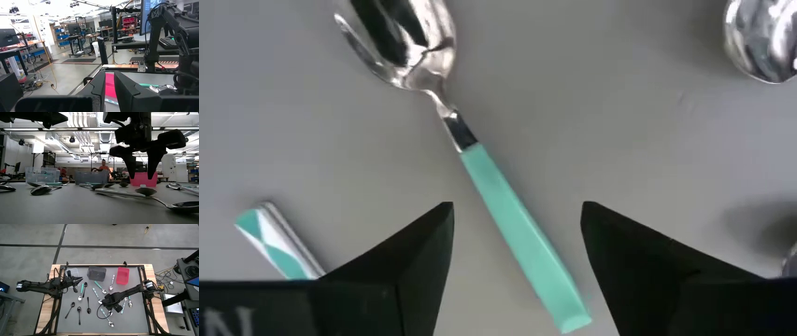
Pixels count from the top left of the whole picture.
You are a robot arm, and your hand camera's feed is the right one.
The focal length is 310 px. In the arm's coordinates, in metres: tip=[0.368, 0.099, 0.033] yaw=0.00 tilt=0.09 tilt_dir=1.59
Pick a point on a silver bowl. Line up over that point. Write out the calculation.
Silver bowl: at (760, 42)
Going straight down, the gripper lands at: (519, 186)
Gap right in the image ≈ 0.080 m
Gap up in the image ≈ 0.061 m
Image right, in the arm's axes = (cos(yaw), sin(yaw)) = (cos(0.00), sin(0.00)) = (1.000, 0.000)
Image up, in the arm's axes = (-sin(yaw), cos(yaw)) = (0.000, 1.000)
Move = gap right × image right + gap up × image up = 0.080 × (1.000, 0.000) + 0.061 × (0.000, 1.000) = (0.080, 0.061) m
New position = tip + move = (0.368, 0.099) + (0.080, 0.061) = (0.448, 0.160) m
Distance to move = √(0.080² + 0.061²) = 0.101 m
Lined up to begin with (within 0.02 m)? 0.101 ≥ 0.02, so no
